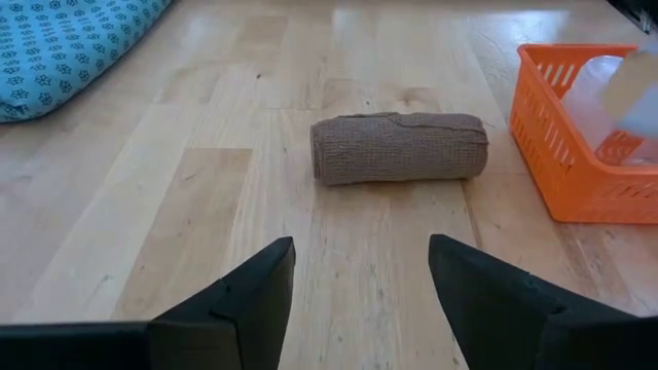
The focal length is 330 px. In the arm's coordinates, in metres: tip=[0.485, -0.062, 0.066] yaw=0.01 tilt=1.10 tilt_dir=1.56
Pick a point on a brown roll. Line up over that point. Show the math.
Brown roll: pixel (400, 146)
Where the gripper would land: (349, 327)
Offset right in the picture ≈ 0.031 m
Offset up in the picture ≈ 0.090 m
Picture right, in the arm's axes = (cos(yaw), sin(yaw)) = (cos(0.01), sin(0.01)) = (1.000, 0.010)
Picture up, in the arm's axes = (-sin(yaw), cos(yaw)) = (-0.010, 1.000)
Move = offset right * picture right + offset up * picture up = 0.031 * (1.000, 0.010) + 0.090 * (-0.010, 1.000) = (0.030, 0.090) m
New position = tip + move = (0.485, -0.062) + (0.030, 0.090) = (0.515, 0.028) m
Distance to move = sqrt(0.030^2 + 0.090^2) = 0.095 m
Lined up before the move (within 0.02 m)? 0.095 >= 0.02, so no
